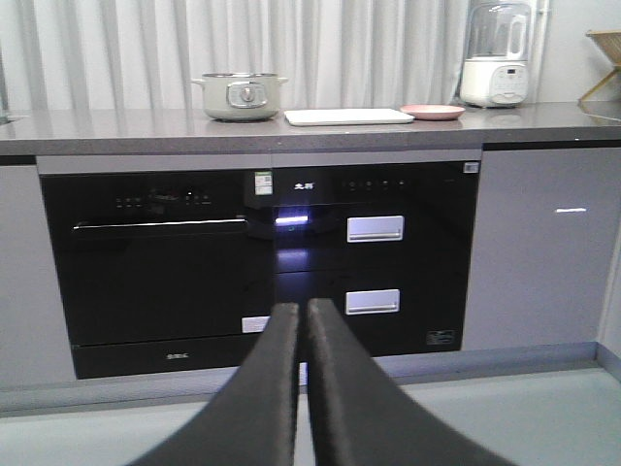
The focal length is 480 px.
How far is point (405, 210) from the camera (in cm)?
138.2
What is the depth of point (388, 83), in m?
1.940
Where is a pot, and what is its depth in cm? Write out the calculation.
Position in the image: (234, 96)
Endpoints: (239, 73), (239, 120)
Span in pixels = 120 - 73 = 47 px
Actual span ≈ 13.7 cm
Depth = focal length * actual span / span in pixels = 480 * 13.7 / 47 = 139.9 cm
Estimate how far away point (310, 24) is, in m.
1.844
